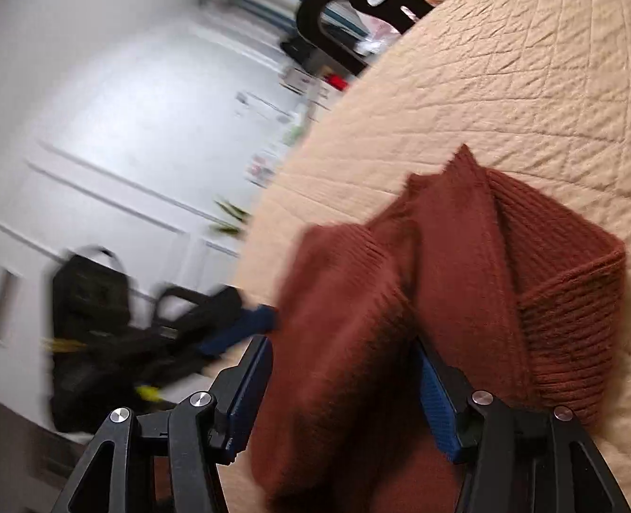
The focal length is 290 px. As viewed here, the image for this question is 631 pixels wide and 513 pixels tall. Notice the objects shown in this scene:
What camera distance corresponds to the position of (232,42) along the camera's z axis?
2652 mm

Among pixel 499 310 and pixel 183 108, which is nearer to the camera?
pixel 499 310

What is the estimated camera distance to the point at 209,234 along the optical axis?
1.707m

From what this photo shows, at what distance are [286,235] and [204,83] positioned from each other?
2.590 m

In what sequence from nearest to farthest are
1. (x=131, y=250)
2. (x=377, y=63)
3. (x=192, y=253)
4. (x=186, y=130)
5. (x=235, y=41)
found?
(x=377, y=63) < (x=131, y=250) < (x=192, y=253) < (x=186, y=130) < (x=235, y=41)

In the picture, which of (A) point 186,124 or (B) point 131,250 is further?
(A) point 186,124

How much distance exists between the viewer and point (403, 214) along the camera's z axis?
16.9cm

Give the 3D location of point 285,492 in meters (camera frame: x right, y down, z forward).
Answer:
(-0.019, 0.127, 0.117)

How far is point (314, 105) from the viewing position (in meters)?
2.279

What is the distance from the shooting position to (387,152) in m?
0.234

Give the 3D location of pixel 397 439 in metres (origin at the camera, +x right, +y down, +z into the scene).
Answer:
(0.037, 0.084, 0.111)

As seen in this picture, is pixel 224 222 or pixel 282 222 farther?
pixel 224 222

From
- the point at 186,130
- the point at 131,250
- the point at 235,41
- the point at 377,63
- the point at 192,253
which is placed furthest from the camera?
the point at 235,41

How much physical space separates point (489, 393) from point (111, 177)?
6.569 ft

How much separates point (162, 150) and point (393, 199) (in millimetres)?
2016

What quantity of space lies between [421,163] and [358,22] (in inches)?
155.31

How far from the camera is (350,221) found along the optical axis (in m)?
0.244

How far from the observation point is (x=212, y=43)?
2474mm

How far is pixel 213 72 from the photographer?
2303mm

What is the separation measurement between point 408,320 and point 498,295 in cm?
3.8

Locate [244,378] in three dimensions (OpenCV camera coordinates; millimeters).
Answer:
(-24, 40, 88)

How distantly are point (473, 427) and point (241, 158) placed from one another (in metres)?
2.230

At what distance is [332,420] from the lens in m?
0.112
